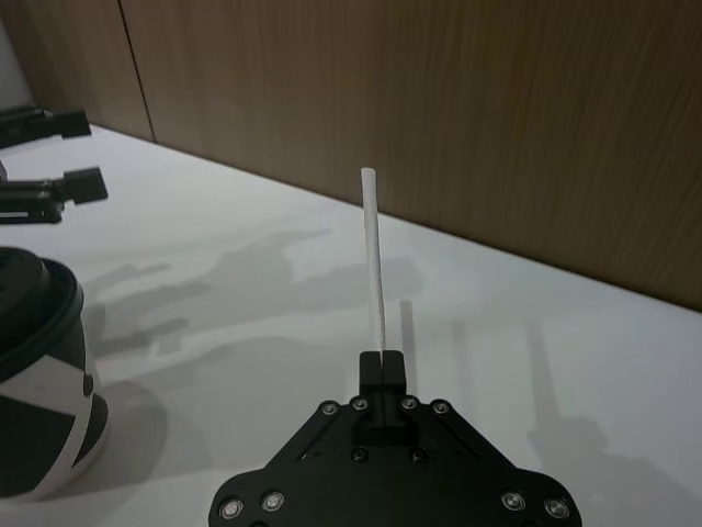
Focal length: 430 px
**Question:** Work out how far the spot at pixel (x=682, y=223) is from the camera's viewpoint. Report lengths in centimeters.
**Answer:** 29.7

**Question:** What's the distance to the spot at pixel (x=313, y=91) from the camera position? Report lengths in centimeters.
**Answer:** 42.6

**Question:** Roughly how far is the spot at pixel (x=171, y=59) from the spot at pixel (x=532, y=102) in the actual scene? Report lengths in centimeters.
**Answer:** 43.0

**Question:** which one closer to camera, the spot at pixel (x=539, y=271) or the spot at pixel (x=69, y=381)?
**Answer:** spot at pixel (x=69, y=381)

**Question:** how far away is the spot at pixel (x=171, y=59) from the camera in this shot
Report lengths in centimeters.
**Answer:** 52.2

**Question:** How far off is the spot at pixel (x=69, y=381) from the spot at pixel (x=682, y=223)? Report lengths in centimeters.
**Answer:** 38.0

